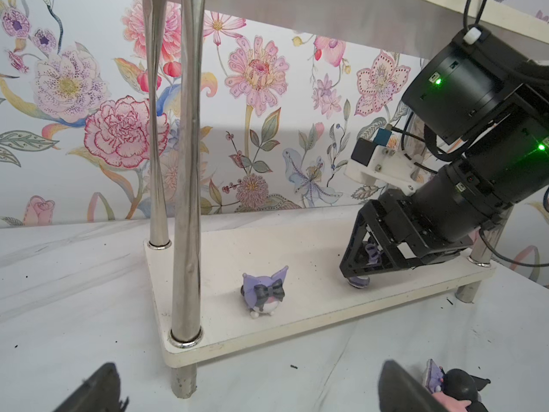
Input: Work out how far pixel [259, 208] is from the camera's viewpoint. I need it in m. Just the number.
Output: 0.766
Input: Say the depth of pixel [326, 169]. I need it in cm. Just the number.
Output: 83.3
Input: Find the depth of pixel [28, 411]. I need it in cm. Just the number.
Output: 23.1
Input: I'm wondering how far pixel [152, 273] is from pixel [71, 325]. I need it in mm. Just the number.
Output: 113
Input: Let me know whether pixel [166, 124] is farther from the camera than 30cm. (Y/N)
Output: Y.
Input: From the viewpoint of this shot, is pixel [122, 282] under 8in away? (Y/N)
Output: N.
